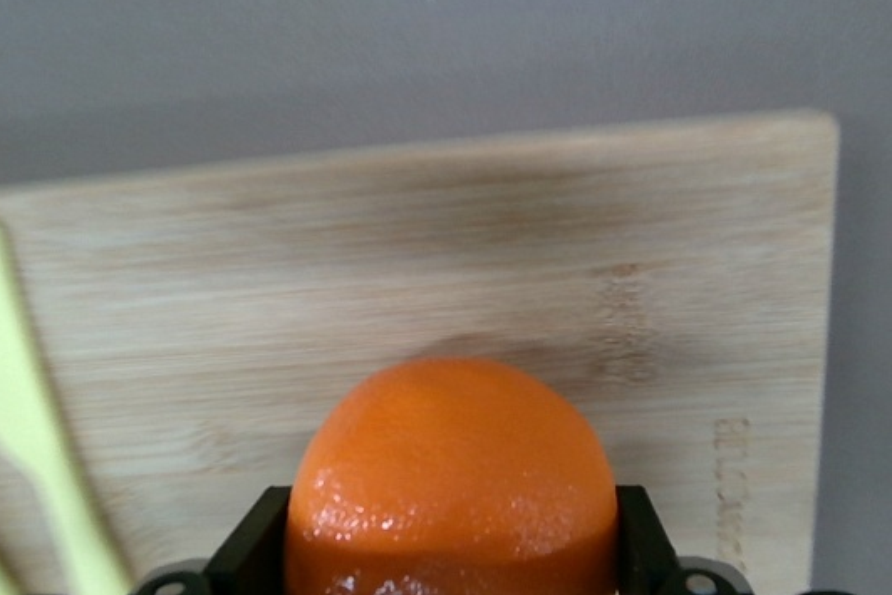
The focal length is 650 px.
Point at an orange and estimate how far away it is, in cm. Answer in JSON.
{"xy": [451, 518], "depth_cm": 12.2}
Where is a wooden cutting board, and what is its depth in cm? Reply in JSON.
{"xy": [643, 265], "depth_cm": 17.3}
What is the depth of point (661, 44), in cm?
16.9
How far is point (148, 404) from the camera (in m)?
0.190
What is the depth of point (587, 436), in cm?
14.5
